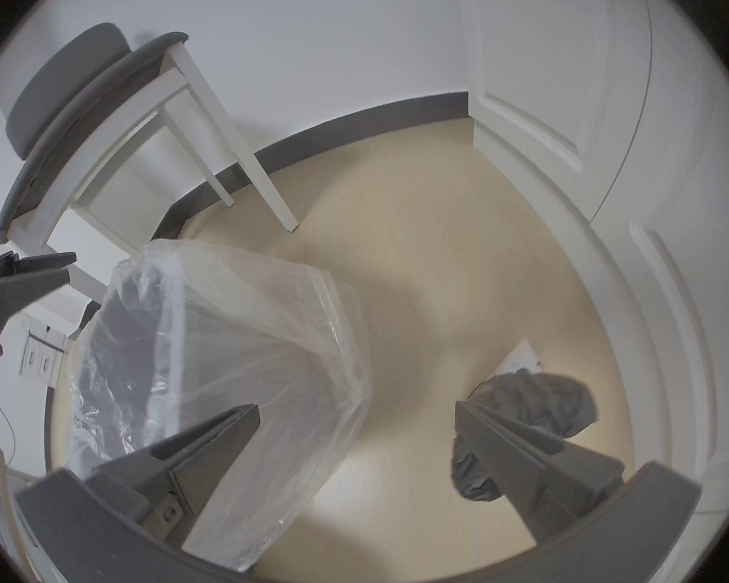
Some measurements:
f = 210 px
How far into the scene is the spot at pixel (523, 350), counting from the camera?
Around 0.228 m.
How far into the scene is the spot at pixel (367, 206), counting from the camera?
Around 0.446 m.
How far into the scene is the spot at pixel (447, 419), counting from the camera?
Around 0.230 m.
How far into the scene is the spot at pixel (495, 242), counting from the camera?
Around 0.332 m.
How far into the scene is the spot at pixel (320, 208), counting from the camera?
Around 0.483 m.
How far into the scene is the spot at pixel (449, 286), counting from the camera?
Around 0.315 m.
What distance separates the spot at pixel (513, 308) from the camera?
Somewhere near 0.274 m.
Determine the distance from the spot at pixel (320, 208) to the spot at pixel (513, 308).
Somewhere around 0.439 m.
